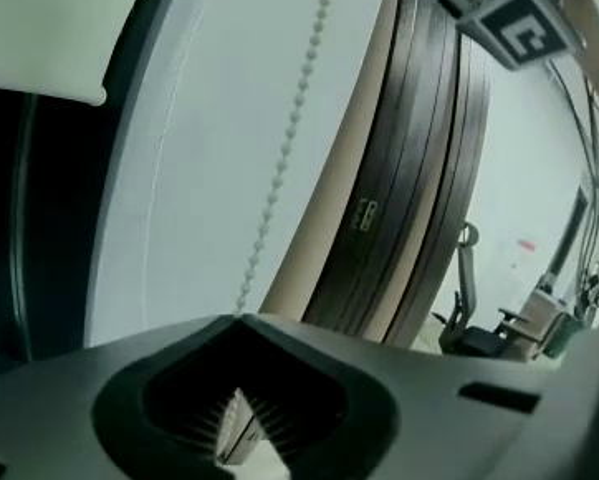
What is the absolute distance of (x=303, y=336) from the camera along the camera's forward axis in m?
0.092

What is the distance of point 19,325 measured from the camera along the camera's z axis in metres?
0.247

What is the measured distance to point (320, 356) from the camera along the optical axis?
0.079 meters

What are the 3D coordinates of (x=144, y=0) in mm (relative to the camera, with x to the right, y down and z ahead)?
(-147, -247, 150)

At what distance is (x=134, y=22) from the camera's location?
6.19 inches

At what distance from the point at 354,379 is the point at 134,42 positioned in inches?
12.43

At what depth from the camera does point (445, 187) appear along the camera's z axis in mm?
595

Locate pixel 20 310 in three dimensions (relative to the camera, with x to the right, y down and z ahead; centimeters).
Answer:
(-41.4, 13.9, 24.0)

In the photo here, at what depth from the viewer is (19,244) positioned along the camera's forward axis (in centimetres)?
20.4

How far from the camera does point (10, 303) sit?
229 millimetres

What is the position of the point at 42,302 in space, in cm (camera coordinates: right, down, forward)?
(-36.2, 11.5, 24.7)

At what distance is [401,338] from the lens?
72.1 centimetres

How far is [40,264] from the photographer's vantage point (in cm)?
22.5
